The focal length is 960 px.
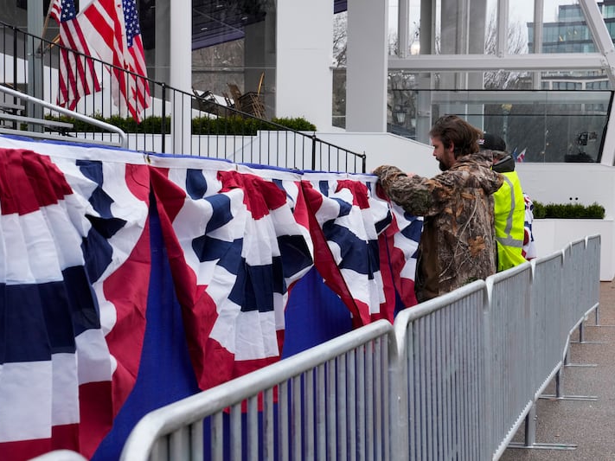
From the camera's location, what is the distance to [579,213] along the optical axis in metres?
25.1

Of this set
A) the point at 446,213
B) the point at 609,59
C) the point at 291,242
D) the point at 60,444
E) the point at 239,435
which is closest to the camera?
the point at 239,435

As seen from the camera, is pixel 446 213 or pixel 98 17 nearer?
pixel 446 213

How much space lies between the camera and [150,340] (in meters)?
3.63

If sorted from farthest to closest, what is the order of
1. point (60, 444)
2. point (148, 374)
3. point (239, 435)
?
1. point (148, 374)
2. point (60, 444)
3. point (239, 435)

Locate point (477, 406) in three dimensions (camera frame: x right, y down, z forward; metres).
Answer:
(0.84, 0.87, 4.77)

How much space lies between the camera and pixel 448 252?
5.83 meters

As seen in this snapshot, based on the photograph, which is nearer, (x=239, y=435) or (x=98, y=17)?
(x=239, y=435)

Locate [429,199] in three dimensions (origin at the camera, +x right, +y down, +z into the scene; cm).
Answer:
(72, -18, 565)

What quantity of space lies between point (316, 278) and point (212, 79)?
21.5 metres

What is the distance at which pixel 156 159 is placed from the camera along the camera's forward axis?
3.78 m

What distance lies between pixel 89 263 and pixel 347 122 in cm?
2282

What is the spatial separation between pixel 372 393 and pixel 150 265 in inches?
38.2

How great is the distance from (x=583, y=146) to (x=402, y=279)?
879 inches

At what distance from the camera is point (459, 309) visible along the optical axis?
4357 millimetres

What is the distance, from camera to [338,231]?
213 inches

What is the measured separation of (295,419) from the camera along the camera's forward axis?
103 inches

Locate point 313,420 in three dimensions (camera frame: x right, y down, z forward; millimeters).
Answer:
(17, 543, 2752)

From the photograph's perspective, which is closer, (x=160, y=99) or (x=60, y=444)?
(x=60, y=444)

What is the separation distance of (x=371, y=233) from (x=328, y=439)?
9.87 feet

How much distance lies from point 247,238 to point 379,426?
4.32ft

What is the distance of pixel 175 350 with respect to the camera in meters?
3.78

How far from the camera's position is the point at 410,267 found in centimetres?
625
